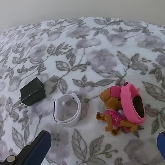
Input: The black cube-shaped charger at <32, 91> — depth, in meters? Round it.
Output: 0.25 meters.
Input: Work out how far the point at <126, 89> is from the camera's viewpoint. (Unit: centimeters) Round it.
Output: It's about 18 centimeters away.
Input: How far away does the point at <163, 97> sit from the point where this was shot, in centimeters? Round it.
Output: Approximately 19 centimeters.
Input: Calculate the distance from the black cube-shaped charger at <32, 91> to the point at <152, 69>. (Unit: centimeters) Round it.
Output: Roughly 25 centimeters.
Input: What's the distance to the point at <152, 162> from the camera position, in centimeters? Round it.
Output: About 14 centimeters from the camera.
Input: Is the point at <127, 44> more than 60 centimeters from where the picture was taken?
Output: no
